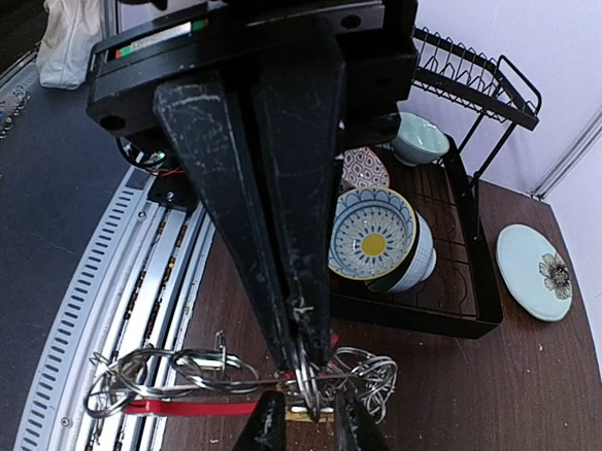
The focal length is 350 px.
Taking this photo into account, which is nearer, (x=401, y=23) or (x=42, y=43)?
(x=401, y=23)

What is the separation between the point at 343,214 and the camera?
0.449 meters

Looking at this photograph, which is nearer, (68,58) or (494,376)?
(494,376)

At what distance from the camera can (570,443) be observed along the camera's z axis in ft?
1.164

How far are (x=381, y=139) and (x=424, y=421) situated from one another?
37.0 cm

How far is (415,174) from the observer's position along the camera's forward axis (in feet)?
1.977

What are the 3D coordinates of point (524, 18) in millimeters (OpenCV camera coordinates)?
(385, -356, 444)

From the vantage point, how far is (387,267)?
0.394 meters

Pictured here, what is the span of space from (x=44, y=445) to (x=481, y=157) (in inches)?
34.54

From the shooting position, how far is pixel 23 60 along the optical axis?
57.0cm

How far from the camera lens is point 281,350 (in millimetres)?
86

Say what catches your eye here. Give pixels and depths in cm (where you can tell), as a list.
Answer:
- keyring [167,369]
- patterned bowl [374,236]: 44.9 cm

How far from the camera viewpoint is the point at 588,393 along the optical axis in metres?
0.411

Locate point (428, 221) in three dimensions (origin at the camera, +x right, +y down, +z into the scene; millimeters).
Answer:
(204, -5, 537)

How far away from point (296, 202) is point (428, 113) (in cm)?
63.9

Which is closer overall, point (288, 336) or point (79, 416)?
point (288, 336)

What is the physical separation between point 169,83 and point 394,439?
0.406 metres

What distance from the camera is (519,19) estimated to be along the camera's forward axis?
0.448 meters
